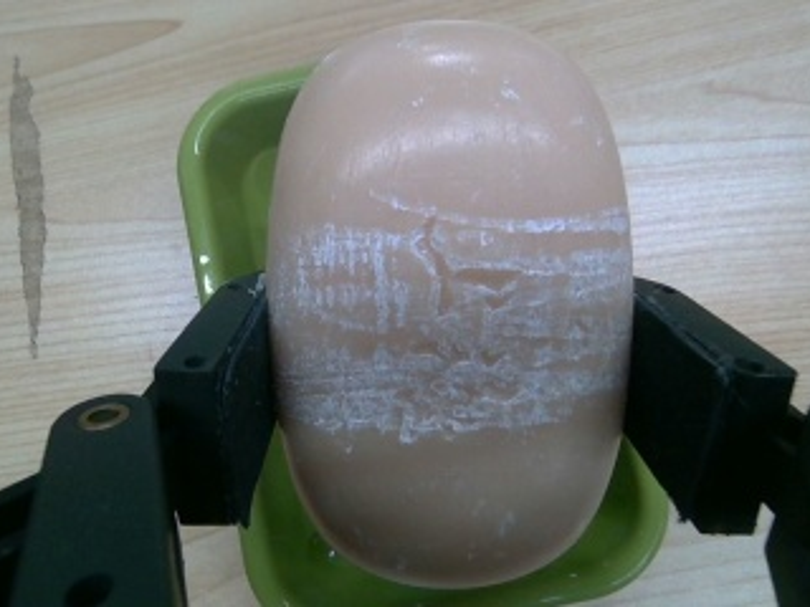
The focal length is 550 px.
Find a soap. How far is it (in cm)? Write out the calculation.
Pixel: (449, 304)
Opposite edges: (269, 304), (631, 304)
Span in pixels = 631 − 269 = 362 px
Real span ≈ 4.8 cm
Depth = focal length × real span ÷ span in pixels = 550 × 4.8 ÷ 362 = 7.3 cm
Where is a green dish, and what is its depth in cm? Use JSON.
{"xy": [224, 163], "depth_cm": 13.6}
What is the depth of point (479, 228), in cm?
6.5
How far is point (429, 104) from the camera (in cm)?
6.6
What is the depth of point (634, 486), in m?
0.121
